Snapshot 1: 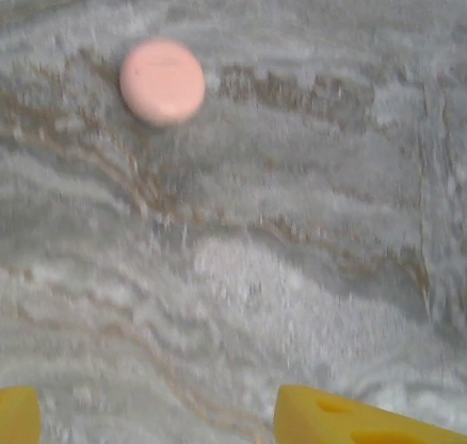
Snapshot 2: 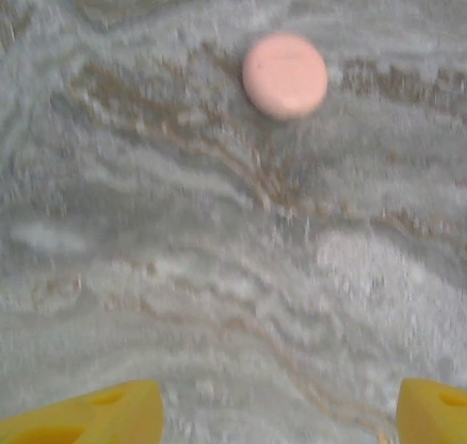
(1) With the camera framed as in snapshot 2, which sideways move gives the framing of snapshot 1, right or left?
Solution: right
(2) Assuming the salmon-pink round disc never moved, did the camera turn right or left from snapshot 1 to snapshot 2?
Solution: left
